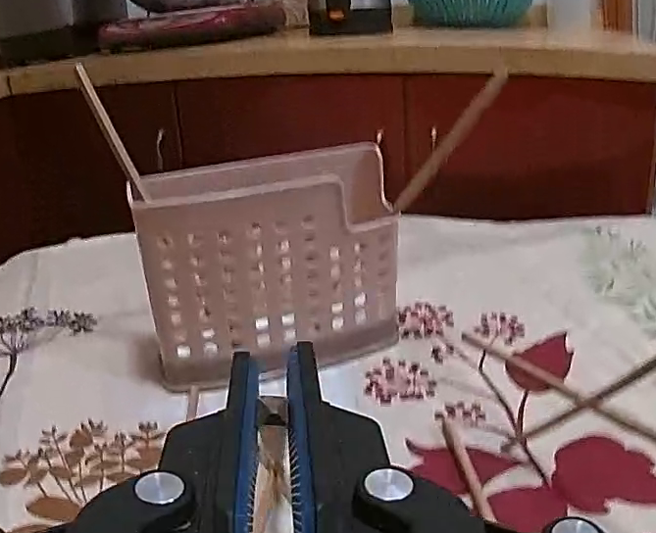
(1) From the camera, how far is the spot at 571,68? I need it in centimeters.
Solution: 73.8
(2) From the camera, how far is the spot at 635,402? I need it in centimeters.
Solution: 38.2
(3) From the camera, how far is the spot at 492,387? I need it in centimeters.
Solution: 41.9
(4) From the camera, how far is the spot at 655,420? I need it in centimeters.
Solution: 36.0
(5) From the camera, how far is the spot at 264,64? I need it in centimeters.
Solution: 84.2
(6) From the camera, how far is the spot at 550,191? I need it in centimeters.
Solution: 83.9
